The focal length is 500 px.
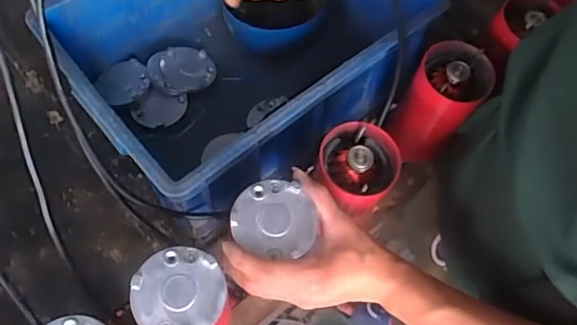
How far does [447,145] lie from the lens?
593 mm

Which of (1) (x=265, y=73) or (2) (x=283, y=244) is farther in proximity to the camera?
(1) (x=265, y=73)

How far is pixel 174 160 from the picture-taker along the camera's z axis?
631 millimetres

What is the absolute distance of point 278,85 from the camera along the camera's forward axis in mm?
710

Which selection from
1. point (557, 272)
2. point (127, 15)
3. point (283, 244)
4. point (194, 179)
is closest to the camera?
point (557, 272)

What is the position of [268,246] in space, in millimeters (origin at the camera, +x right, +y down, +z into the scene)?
(-17, 71, 421)

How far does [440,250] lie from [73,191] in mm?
444

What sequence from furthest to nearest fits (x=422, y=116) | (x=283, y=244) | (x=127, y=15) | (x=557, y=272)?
(x=127, y=15)
(x=422, y=116)
(x=283, y=244)
(x=557, y=272)

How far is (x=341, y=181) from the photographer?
0.495m

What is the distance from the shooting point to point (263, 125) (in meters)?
0.506

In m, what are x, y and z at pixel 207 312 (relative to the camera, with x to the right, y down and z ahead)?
(-0.064, 0.119, 0.398)

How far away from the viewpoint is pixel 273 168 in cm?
63.6

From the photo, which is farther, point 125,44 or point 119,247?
point 125,44

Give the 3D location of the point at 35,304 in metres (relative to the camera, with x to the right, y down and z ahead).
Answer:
(-0.282, 0.158, 0.557)

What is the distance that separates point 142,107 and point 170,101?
37 mm

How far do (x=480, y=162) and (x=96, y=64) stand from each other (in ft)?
1.642

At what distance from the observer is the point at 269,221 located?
1.418ft

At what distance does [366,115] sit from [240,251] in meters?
0.334

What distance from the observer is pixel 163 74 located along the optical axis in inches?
26.23

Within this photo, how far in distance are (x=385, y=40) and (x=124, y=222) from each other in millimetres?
376

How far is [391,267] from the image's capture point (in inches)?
17.36

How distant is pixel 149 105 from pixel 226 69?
0.121m

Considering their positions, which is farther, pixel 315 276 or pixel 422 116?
pixel 422 116
